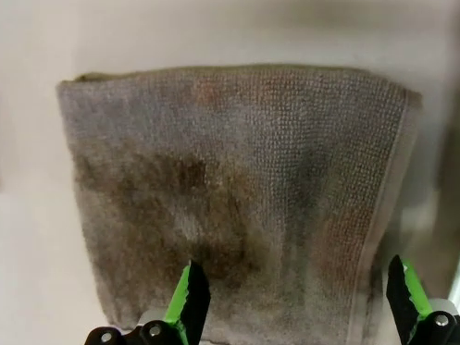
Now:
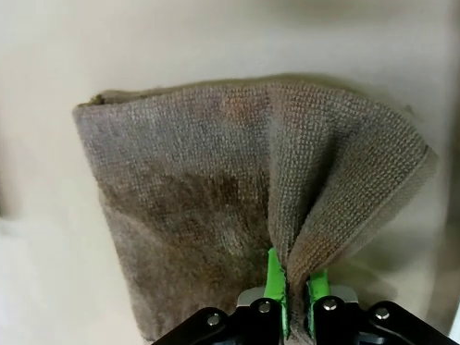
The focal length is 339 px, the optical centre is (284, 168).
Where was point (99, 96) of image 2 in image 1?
[83, 76]
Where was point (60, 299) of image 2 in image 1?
[34, 280]
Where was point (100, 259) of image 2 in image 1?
[74, 240]
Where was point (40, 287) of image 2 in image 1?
[15, 267]
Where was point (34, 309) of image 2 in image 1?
[8, 290]
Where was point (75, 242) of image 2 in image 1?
[51, 222]
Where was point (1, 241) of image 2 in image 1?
out of view
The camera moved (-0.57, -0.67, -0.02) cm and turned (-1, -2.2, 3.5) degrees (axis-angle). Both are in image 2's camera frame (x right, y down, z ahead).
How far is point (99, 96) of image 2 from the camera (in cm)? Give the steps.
Match in image 1: (83, 76)
Lens distortion: too large to triangulate
Depth by eye ≈ 13.9 cm
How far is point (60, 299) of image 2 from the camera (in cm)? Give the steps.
Match in image 1: (34, 280)
Lens distortion: too large to triangulate
Depth by eye ≈ 19.8 cm
